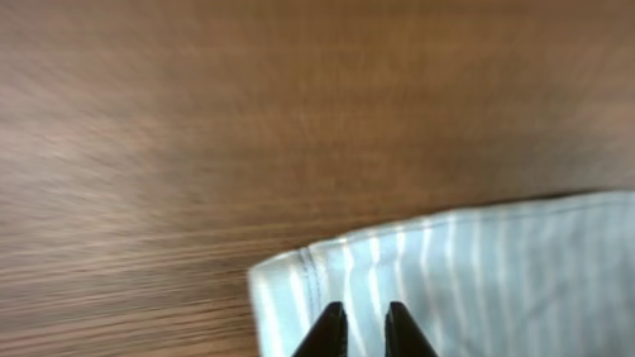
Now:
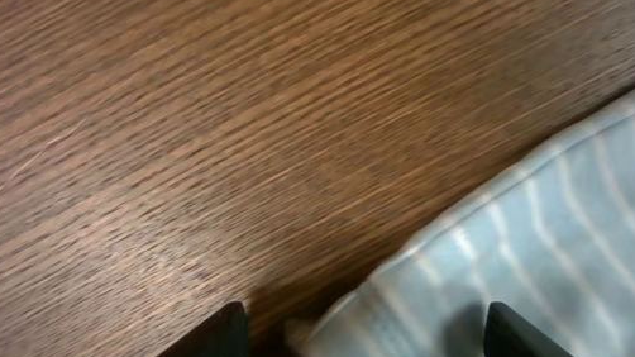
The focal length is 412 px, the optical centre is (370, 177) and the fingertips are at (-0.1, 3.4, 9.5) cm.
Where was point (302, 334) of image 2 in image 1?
[251, 265]
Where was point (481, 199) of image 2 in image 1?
[396, 227]
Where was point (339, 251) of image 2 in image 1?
[297, 223]
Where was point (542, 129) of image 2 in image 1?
[450, 203]
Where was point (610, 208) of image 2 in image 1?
[469, 267]
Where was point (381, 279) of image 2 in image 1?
[316, 250]
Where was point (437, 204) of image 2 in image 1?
[368, 220]
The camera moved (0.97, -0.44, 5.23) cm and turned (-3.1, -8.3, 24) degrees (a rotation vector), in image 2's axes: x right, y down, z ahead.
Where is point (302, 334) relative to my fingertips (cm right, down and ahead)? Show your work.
Match in image 1: (251, 265)
Lens distortion: small
With the camera's turn undone = (251, 265) rotated by (3.1, 8.3, -24) degrees = (352, 268)
Shift in y = 268 - 334 = -66 px
Pixels from centre = 268 - 177 = 91 px
Depth = (focal length × move down - pixels from centre × move ahead) / shift = (412 × (-0.44) - 91 × 5.23) / (-66) = (-181.28 - 475.93) / (-66) = -657.21 / (-66) = 10.0 cm
Right of the camera = (x - centre x) × depth / focal length = (302 - 370) × 10.0 / 412 = -1.7 cm
Down from the camera = (y - centre y) × depth / focal length = (334 - 177) × 10.0 / 412 = 3.8 cm
From the fingertips = (right, down, depth) - fingertips = (-1.7, 3.8, 10.0) - (-0.1, 3.4, 9.5) = (-1.6, 0.4, 0.5) cm
Between the fingers? yes
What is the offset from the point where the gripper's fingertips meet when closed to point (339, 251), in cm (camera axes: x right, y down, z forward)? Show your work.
Match in image 1: (297, 223)
Lens distortion: small
With the camera's turn undone = (297, 223) rotated by (3.1, 8.3, -24) degrees = (376, 214)
Shift in x = 376 - 339 = 37 px
Pixels from centre = 376 - 370 = 6 px
Depth = (focal length × move right - pixels from centre × move ahead) / shift = (412 × 0.97 - 6 × 5.23) / 37 = (399.64 - 31.38) / 37 = 368.26 / 37 = 10.0 cm
Right of the camera = (x - centre x) × depth / focal length = (339 - 370) × 10.0 / 412 = -0.8 cm
Down from the camera = (y - centre y) × depth / focal length = (251 - 177) × 10.0 / 412 = 1.8 cm
From the fingertips = (right, down, depth) - fingertips = (-0.8, 1.8, 10.0) - (-0.1, 3.4, 9.5) = (-0.7, -1.6, 0.5) cm
Between the fingers? maybe
